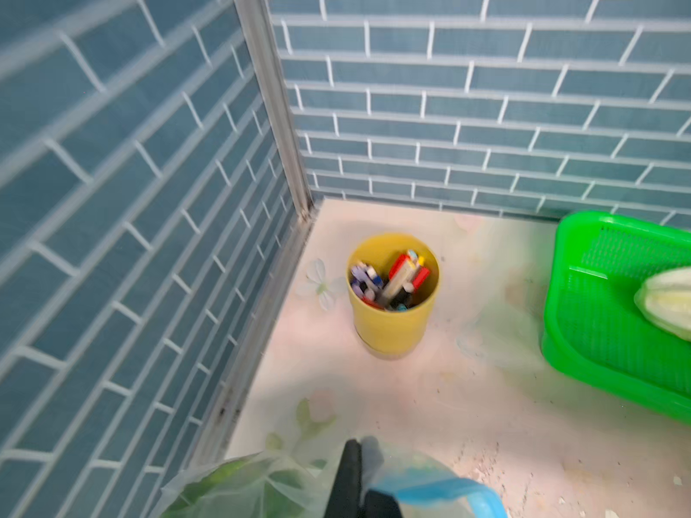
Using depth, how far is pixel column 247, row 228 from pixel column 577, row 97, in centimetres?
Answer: 56.3 centimetres
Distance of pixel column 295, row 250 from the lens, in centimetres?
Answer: 59.2 centimetres
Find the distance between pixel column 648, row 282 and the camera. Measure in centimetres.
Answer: 40.0 centimetres
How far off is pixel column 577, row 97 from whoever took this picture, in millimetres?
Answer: 419 millimetres
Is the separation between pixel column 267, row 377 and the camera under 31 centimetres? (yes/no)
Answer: no
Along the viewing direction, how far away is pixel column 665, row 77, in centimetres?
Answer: 37.6 centimetres
